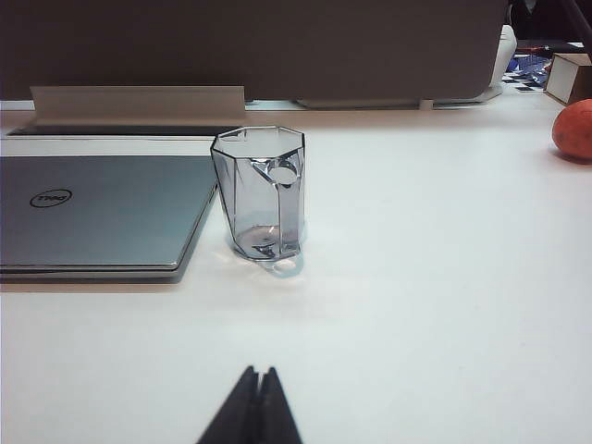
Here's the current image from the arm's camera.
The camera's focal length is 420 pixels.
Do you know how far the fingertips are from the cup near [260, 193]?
Approx. 9.5 inches
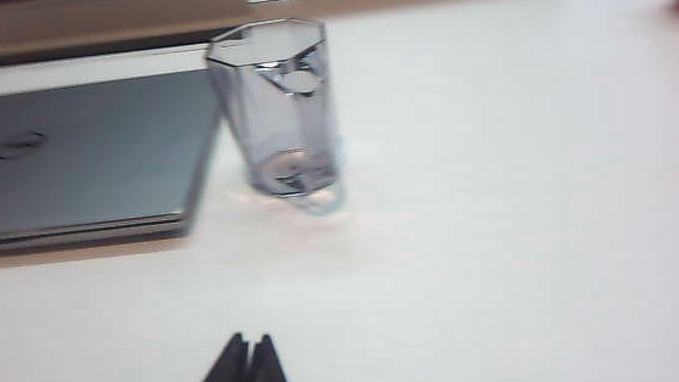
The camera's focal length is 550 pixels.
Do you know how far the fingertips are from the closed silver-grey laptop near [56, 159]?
Approx. 15.2 inches
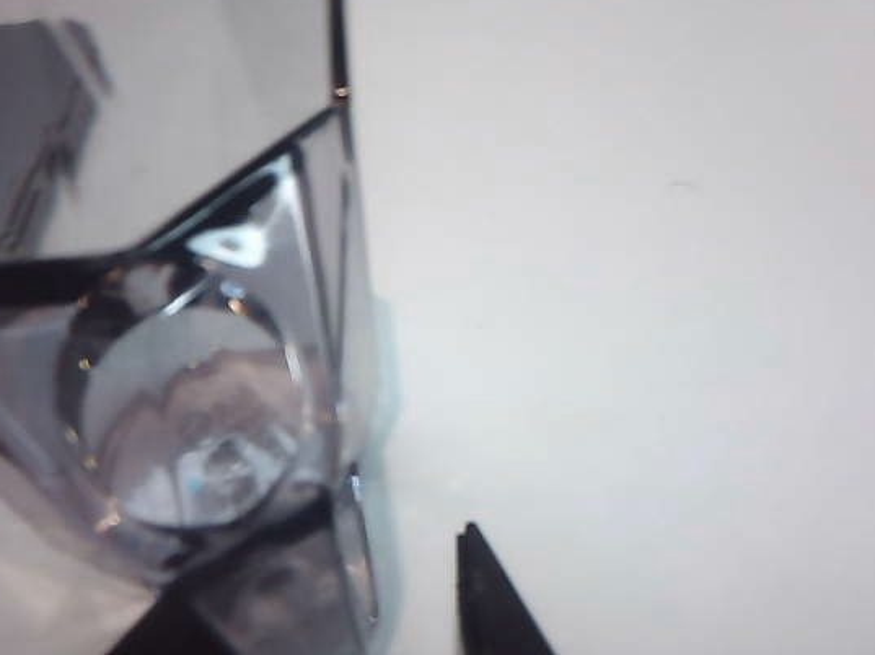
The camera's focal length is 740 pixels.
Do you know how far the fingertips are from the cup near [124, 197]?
Approx. 6.7 inches
